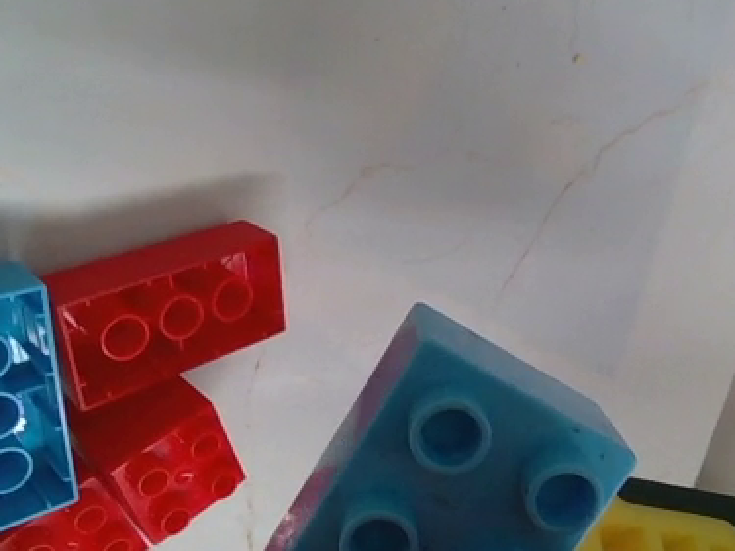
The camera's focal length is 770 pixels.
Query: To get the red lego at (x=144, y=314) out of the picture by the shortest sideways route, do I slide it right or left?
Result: Left.
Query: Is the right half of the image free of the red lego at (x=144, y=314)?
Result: Yes.
